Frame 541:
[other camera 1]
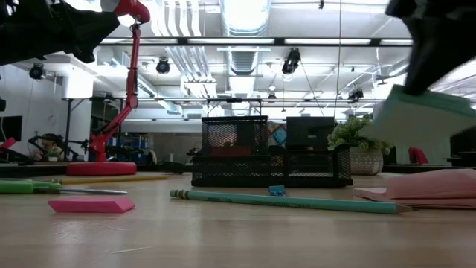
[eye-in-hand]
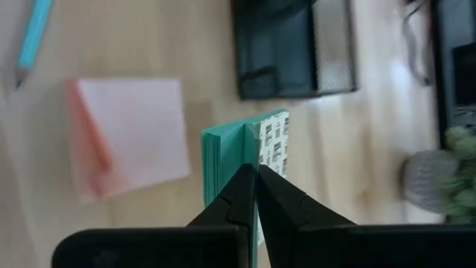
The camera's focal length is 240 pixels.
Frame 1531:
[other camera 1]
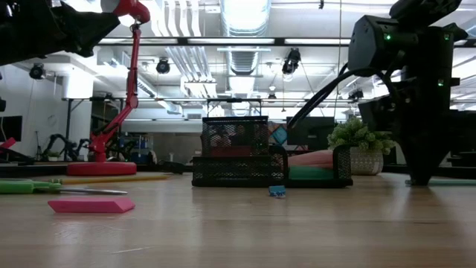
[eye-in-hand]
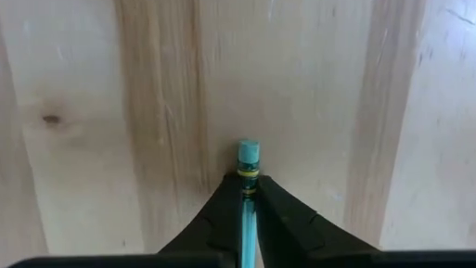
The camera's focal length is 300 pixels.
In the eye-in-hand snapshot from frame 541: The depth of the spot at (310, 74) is 26.6 cm.
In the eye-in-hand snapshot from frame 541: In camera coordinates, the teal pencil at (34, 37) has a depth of 14.4 cm.
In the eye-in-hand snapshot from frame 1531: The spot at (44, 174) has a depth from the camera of 9.1 cm.
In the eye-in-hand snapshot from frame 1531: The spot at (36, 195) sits 9.3 cm from the camera.
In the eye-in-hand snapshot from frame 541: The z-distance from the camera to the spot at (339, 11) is 29.4 cm.
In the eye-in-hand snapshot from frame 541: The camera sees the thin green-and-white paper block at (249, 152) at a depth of 10.9 cm.
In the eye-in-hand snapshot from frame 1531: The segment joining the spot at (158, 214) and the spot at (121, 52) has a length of 5.5 cm.
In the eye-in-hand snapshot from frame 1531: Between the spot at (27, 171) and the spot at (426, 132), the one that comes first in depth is the spot at (27, 171).
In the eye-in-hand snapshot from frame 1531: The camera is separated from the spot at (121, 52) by 8.5 cm.
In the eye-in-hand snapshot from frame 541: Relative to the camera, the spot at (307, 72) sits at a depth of 26.3 cm.
